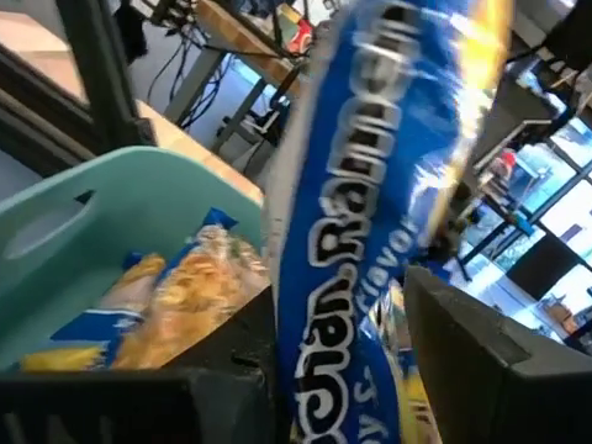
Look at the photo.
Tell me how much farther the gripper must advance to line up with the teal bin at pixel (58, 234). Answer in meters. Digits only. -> 0.044
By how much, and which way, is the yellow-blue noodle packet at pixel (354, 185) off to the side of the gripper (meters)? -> left by 0.006
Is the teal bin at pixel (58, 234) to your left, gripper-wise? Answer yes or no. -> yes
